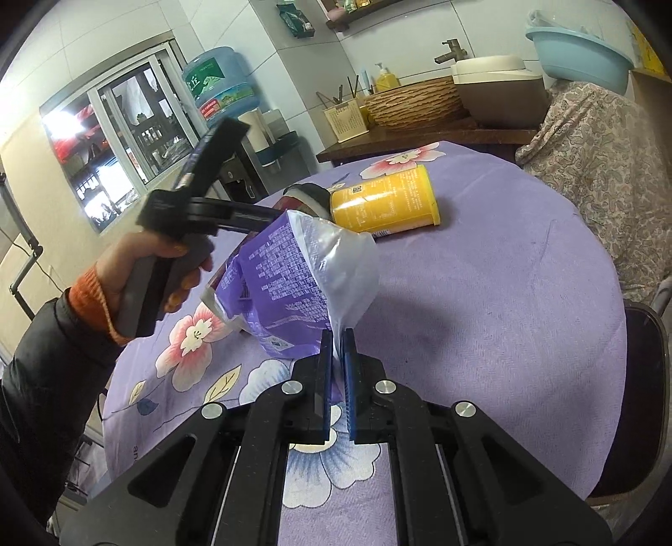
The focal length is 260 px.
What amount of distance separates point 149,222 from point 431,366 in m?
0.23

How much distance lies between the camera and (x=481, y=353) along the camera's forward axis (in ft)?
0.49

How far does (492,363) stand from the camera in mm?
139

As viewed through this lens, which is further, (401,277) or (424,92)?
(424,92)

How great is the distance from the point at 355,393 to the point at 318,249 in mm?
66

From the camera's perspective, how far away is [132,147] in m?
0.84

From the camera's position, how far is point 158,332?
14.25 inches

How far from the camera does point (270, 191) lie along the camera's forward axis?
101.4 centimetres

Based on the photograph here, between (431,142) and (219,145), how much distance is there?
619mm

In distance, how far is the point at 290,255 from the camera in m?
0.12

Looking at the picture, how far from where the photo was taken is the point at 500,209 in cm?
23.2

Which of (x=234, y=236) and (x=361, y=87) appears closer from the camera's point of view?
(x=234, y=236)

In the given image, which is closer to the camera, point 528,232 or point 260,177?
point 528,232

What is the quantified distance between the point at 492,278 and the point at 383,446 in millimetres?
153

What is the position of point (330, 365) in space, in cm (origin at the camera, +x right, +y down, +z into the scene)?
(-0.2, 3.6, 9.4)

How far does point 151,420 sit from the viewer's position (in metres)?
0.21

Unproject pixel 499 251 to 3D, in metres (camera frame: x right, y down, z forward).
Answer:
(0.146, -0.018, 0.199)
